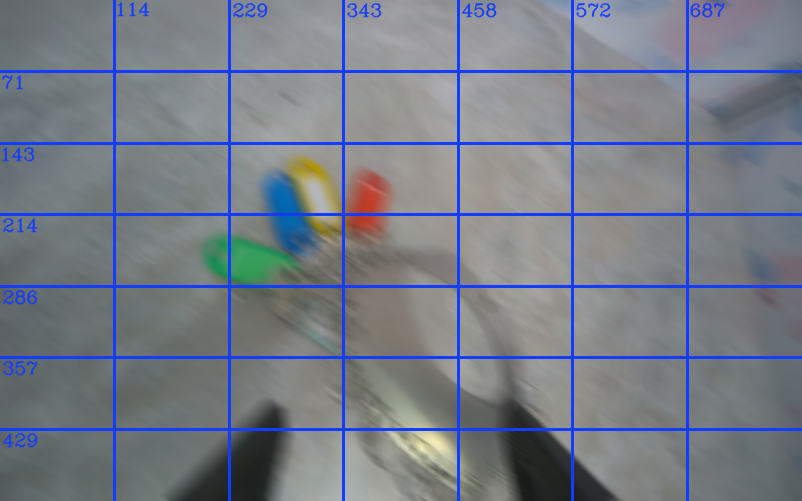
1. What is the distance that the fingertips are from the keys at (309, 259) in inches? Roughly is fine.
4 inches
